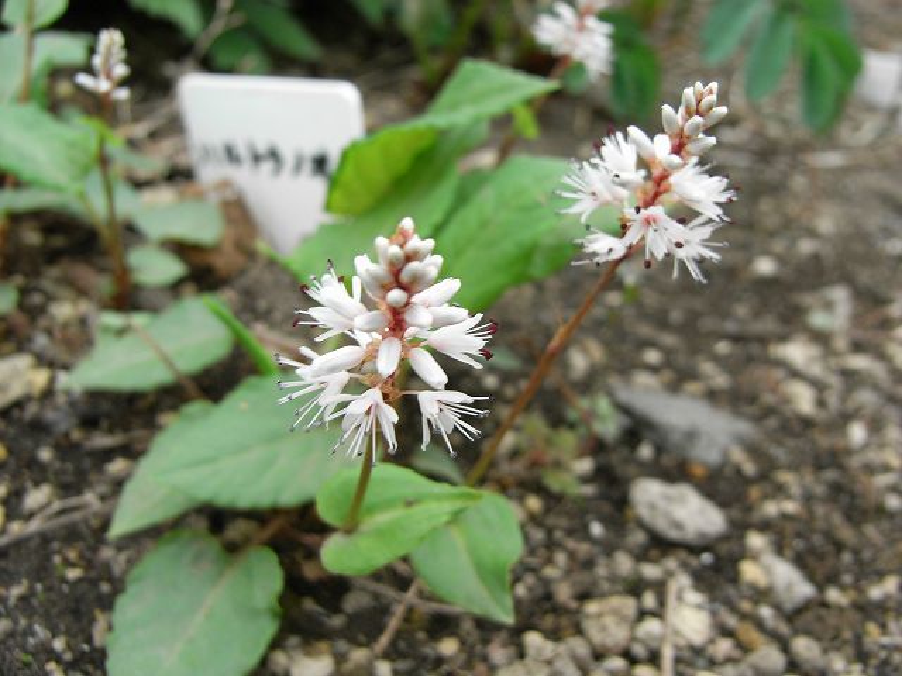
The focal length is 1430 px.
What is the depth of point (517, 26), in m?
0.422
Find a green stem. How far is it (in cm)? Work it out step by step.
Position in the image: (360, 493)
Opposite edges: (348, 531), (372, 447)
Size in pixels = √((372 − 348)² + (531 − 447)²) = 87 px
Physical size ≈ 1.4 cm
Distance from the camera = focal length × physical size / size in pixels = 1430 × 1.4 / 87 = 23.0 cm
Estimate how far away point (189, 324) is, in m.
0.285
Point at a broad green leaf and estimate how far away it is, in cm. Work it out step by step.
Position in the image: (419, 133)
Opposite edges: (326, 203), (517, 71)
Size in pixels = √((517 − 326)² + (203 − 71)²) = 232 px
Physical size ≈ 4.6 cm
Distance from the camera = focal length × physical size / size in pixels = 1430 × 4.6 / 232 = 28.4 cm
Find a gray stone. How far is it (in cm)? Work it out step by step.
Position in the image: (684, 424)
Opposite edges: (612, 395), (746, 441)
Size in pixels = √((746 − 612)² + (441 − 395)²) = 142 px
Physical size ≈ 3.0 cm
Distance from the camera = focal length × physical size / size in pixels = 1430 × 3.0 / 142 = 30.2 cm
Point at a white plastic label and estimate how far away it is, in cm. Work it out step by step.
Position in the image: (271, 144)
Opposite edges: (182, 78), (327, 188)
Size in pixels = √((327 − 182)² + (188 − 78)²) = 182 px
Physical size ≈ 4.0 cm
Distance from the camera = focal length × physical size / size in pixels = 1430 × 4.0 / 182 = 31.4 cm
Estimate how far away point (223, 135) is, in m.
0.324
